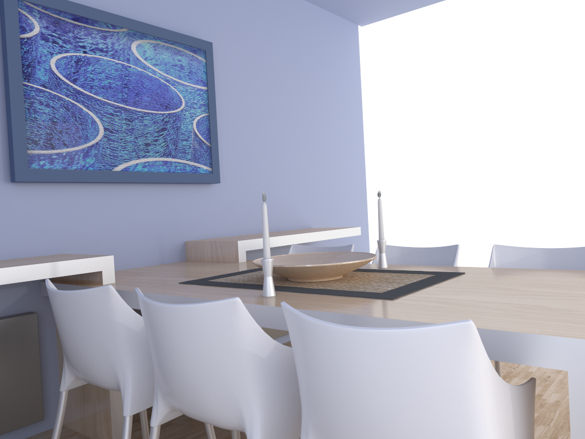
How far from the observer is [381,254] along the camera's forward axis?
7.37 feet

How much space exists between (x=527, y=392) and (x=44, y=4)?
2.57 metres

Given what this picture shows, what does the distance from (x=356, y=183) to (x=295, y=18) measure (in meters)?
1.53

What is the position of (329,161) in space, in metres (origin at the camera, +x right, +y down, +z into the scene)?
(0.32, -0.50, 4.35)

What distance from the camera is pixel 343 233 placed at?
3650 millimetres

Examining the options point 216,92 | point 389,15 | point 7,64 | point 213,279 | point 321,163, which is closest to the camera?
point 213,279

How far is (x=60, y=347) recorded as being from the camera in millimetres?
2471

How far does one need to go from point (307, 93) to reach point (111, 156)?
1940mm

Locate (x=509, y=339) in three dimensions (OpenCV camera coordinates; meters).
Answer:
(0.46, 0.25, 1.07)

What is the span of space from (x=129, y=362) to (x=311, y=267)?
0.68 meters

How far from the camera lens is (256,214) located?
362cm

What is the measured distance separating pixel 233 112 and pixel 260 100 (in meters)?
0.30

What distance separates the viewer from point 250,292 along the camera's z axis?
69.2 inches

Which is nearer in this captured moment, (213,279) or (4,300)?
(213,279)

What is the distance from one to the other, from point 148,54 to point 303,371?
2327 millimetres

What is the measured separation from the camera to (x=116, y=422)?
2225 mm

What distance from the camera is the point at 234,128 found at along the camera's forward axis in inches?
137

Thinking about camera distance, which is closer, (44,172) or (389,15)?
(44,172)

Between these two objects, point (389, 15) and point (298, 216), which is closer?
point (298, 216)

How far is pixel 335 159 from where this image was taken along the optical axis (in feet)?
14.5

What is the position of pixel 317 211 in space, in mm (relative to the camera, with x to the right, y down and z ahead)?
(205, -68, 4185)

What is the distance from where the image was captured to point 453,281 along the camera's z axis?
1767mm

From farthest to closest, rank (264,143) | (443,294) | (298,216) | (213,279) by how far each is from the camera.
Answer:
1. (298,216)
2. (264,143)
3. (213,279)
4. (443,294)
